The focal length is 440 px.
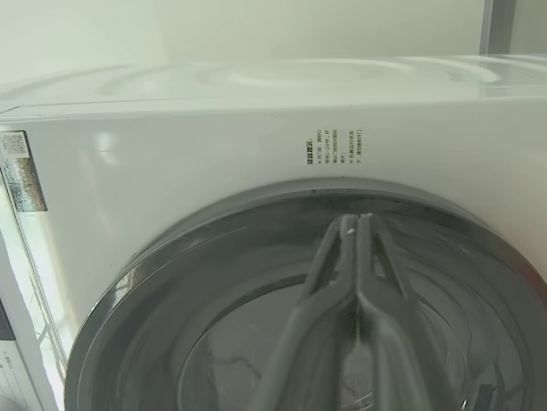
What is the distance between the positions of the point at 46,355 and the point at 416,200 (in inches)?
15.62

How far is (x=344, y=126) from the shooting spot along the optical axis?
36.8 centimetres

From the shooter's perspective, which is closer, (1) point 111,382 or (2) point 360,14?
(1) point 111,382

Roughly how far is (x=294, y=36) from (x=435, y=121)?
64.9 centimetres

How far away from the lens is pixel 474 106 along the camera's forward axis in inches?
13.95

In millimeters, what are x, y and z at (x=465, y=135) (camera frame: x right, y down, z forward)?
(168, -64, 363)

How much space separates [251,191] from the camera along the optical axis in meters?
0.39

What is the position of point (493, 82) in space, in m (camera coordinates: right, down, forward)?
(0.229, -0.132, 0.425)

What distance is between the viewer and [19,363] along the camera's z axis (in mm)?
500

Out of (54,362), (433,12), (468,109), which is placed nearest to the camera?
(468,109)

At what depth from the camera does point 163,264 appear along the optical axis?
15.89 inches

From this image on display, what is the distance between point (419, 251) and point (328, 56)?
67.5 centimetres

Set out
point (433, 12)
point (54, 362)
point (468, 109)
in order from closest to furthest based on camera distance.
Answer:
point (468, 109) < point (54, 362) < point (433, 12)

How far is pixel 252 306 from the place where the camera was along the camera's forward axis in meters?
0.44

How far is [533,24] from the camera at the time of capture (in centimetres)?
84.7

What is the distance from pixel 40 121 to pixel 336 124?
9.07 inches

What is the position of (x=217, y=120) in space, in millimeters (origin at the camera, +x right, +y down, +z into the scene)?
(-43, -70, 376)

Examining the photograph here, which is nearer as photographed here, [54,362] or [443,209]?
[443,209]

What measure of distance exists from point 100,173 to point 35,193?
5.7 cm

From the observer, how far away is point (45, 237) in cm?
42.4

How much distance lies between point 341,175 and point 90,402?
0.31 m

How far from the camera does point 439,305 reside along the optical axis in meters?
0.41

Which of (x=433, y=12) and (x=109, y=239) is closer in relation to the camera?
(x=109, y=239)
